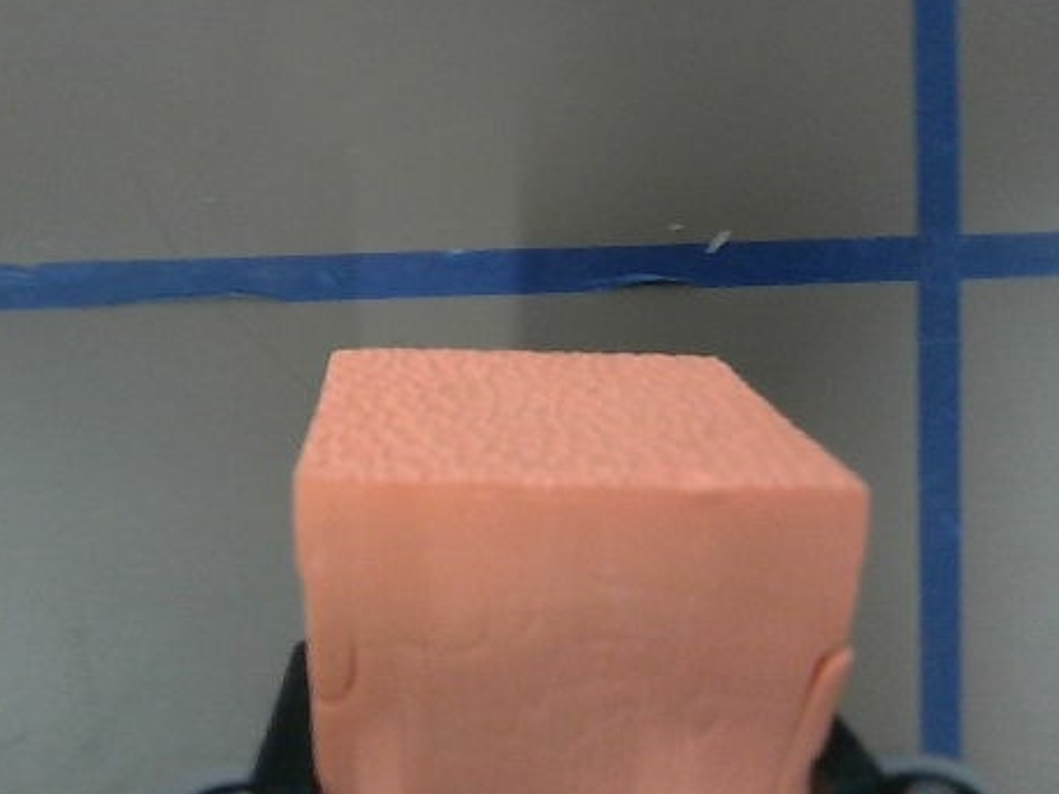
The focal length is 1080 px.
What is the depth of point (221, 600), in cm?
23.2
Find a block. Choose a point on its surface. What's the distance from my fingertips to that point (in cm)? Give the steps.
Where the fingertips would meet: pixel (537, 696), depth ≈ 16.0 cm
Block: pixel (579, 565), depth ≈ 10.2 cm
Forward = object depth - fingertip depth = 10.2 - 16.0 = -5.8 cm
Right of the fingertips ≈ -0.1 cm
Down from the fingertips ≈ -3.3 cm
Straight-line distance = √(forward² + right² + down²) = √((-5.8)² + (-0.1)² + (-3.3)²) = 6.7 cm
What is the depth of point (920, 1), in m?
0.23
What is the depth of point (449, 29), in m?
0.22
